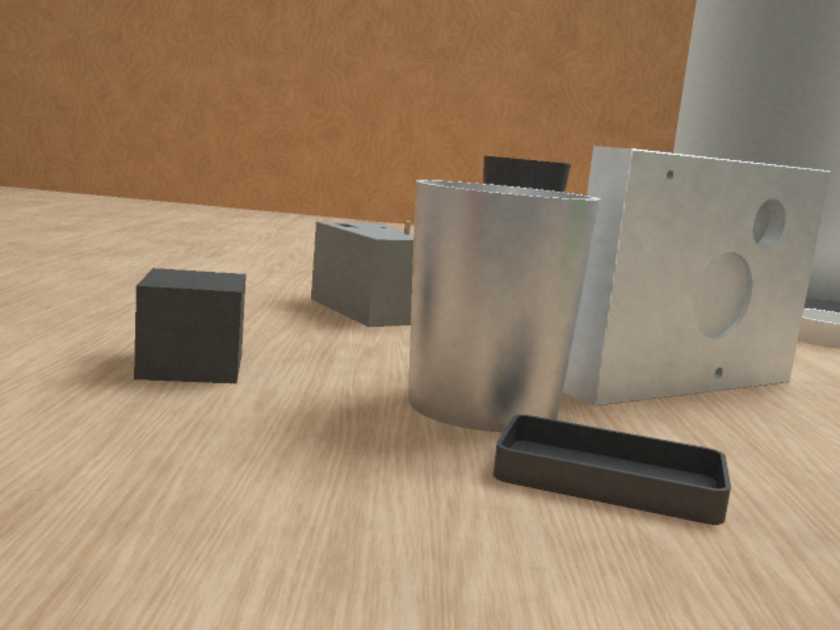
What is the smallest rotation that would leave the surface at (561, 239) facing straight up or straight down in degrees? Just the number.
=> 87
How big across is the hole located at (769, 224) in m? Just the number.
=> 0.028
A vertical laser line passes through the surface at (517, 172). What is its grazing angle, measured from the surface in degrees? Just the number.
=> 5
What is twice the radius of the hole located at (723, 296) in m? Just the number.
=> 0.047
